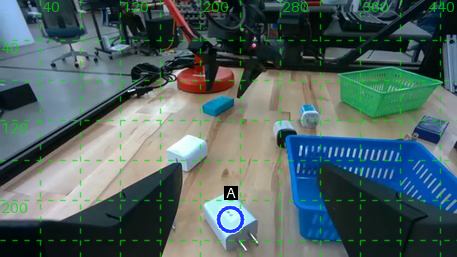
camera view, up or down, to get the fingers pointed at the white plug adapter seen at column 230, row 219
Down.
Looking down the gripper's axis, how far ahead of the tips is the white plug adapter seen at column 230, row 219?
0.079 m.
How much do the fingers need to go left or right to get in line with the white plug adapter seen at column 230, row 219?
Left 0.011 m.
